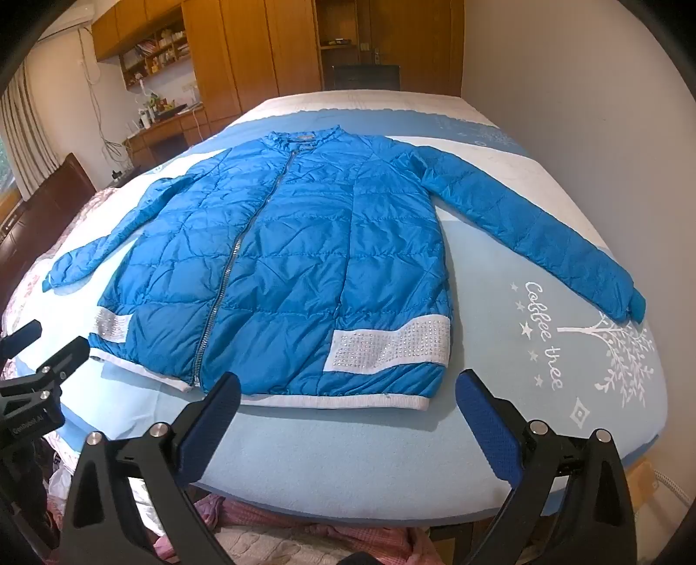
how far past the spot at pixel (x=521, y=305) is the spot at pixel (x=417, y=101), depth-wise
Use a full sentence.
The depth offset of the spot at pixel (x=417, y=101) relative to the spot at pixel (x=521, y=305) is 612 mm.

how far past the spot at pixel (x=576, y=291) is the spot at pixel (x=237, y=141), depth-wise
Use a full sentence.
The depth offset of the spot at pixel (x=237, y=141) relative to the spot at pixel (x=576, y=291) is 371 mm.

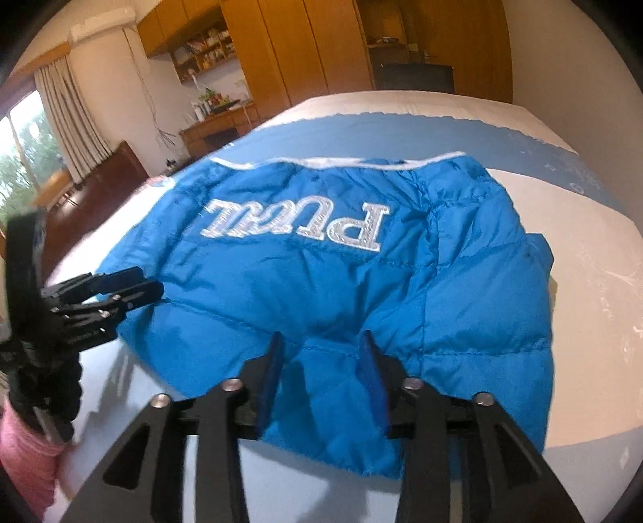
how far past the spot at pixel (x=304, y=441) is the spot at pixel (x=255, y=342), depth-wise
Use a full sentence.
The depth offset of the spot at pixel (x=255, y=342) relative to the spot at pixel (x=304, y=441) is 38 mm.

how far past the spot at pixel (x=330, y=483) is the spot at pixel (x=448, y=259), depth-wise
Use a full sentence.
The depth offset of the spot at pixel (x=448, y=259) relative to the spot at pixel (x=330, y=483) is 50 mm.

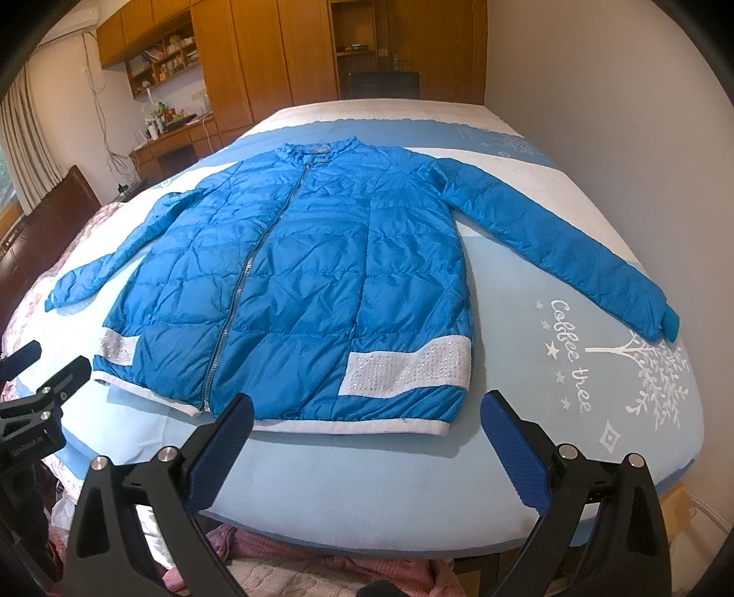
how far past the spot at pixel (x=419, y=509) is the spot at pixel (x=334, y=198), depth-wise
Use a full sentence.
The depth offset of the spot at pixel (x=334, y=198) relative to the spot at pixel (x=419, y=509) is 221 mm.

